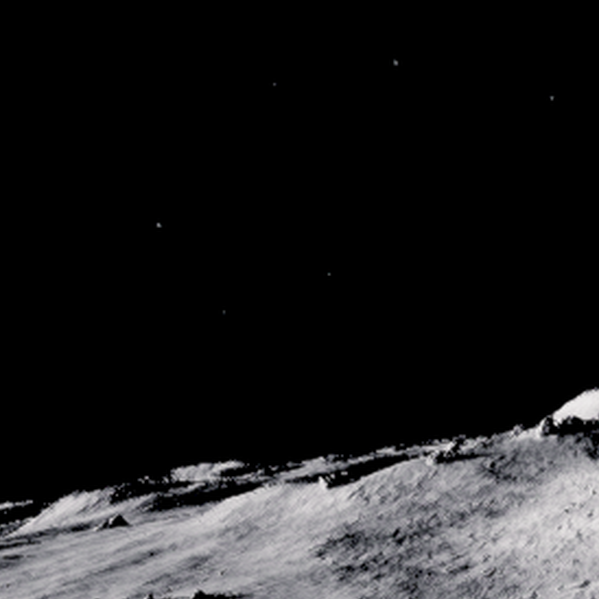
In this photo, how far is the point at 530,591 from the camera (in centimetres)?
3611

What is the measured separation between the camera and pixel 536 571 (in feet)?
136

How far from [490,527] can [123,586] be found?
1608 inches

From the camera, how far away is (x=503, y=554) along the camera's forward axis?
166ft

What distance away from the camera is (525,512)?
2769 inches

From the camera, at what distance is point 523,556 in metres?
47.8

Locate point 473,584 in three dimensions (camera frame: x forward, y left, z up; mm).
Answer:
(41423, -11188, -18486)

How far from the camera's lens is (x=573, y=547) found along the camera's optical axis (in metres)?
46.1

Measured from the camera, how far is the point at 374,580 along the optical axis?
49.7 metres

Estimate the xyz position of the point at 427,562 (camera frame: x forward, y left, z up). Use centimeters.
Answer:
(5340, -1047, -2176)

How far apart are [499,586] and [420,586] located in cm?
658

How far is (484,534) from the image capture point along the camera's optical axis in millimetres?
63258

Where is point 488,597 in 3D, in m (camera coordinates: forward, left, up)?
(36.74, -10.87, -17.25)

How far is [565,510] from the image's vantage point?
61106 millimetres
